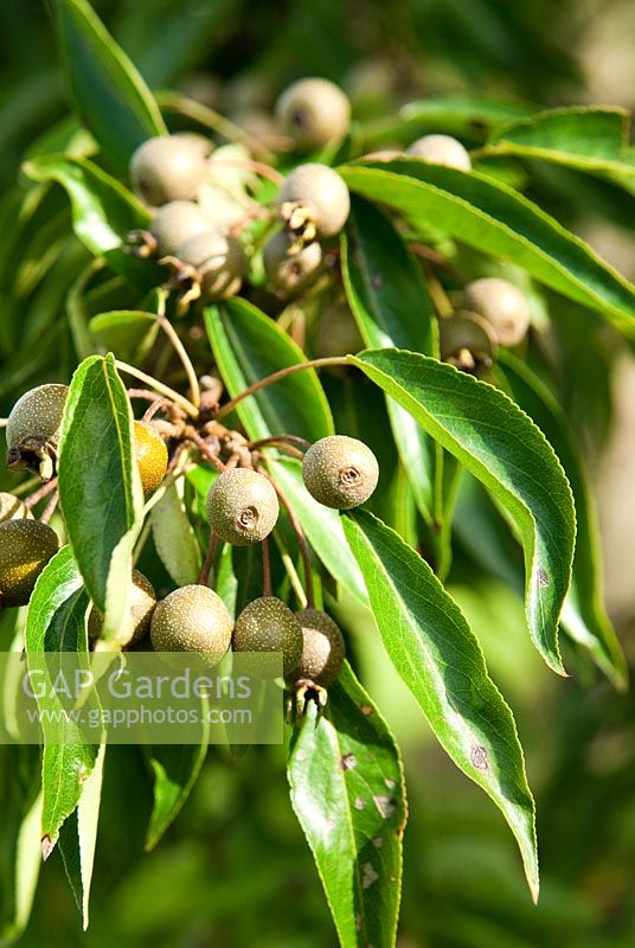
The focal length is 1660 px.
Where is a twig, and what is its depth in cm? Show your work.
Position in the image: (278, 378)
Endpoints: (216, 412), (346, 356)
Size in pixels = √((346 - 216)² + (412 - 356)²) = 142 px
Actual size ≈ 2.6 cm
Distance from the camera = focal length × actual size / size in pixels = 1660 × 2.6 / 142 = 30.4 cm
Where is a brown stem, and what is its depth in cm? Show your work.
Position in the image: (300, 539)
Endpoints: (265, 471), (313, 607)
Size in pixels = √((313 - 265)² + (607 - 471)²) = 144 px
Actual size ≈ 2.6 cm
Distance from the camera = focal length × actual size / size in pixels = 1660 × 2.6 / 144 = 30.0 cm
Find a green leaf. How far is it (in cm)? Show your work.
Position in the image: (444, 674)
Endpoints: (359, 511), (537, 895)
Size in pixels = √((537 - 359)² + (895 - 511)²) = 423 px
Actual size ≈ 6.9 cm
Distance from the camera = focal length × actual size / size in pixels = 1660 × 6.9 / 423 = 27.1 cm
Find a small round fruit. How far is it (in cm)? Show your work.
Position in the image: (192, 622)
Endpoints: (152, 617), (232, 627)
Size in pixels = √((232 - 152)² + (627 - 617)²) = 81 px
Actual size ≈ 1.3 cm
Distance from the camera = focal length × actual size / size in pixels = 1660 × 1.3 / 81 = 26.6 cm
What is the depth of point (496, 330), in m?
0.347
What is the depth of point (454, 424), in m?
0.279
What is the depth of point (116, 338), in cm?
32.1
